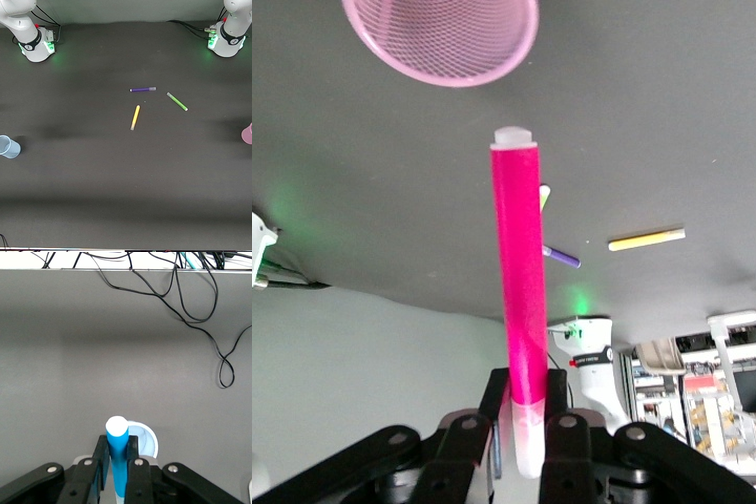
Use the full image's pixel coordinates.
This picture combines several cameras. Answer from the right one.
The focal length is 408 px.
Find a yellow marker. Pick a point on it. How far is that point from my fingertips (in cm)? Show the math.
Where the fingertips would meet: at (529, 410), depth ~ 16.4 cm
Yellow marker: at (645, 240), depth ~ 70.6 cm
Ahead = object depth - fingertip depth = 70.6 - 16.4 = 54.2 cm
Right of the fingertips ~ 16.6 cm
Down from the fingertips ~ -8.9 cm
Straight-line distance = sqrt(ahead**2 + right**2 + down**2) = sqrt(54.2**2 + 16.6**2 + (-8.9)**2) = 57.4 cm
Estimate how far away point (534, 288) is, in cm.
13.4
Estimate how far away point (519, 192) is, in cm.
12.1
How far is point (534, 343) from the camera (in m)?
0.140
